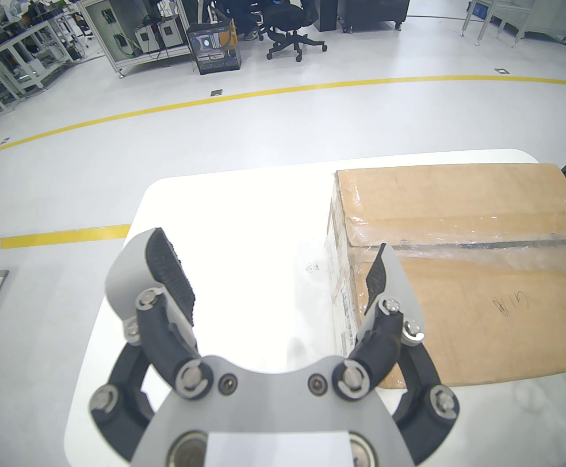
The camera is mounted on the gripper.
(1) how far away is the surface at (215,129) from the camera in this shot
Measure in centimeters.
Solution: 170.7 cm.
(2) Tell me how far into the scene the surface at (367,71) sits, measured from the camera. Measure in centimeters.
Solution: 194.1 cm.
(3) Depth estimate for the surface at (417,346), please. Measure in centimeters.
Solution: 8.0 cm.
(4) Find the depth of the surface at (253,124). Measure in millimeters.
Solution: 1682 mm.
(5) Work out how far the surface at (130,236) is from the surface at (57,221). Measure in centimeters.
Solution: 152.8 cm.
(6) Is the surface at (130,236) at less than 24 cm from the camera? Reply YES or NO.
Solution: NO.
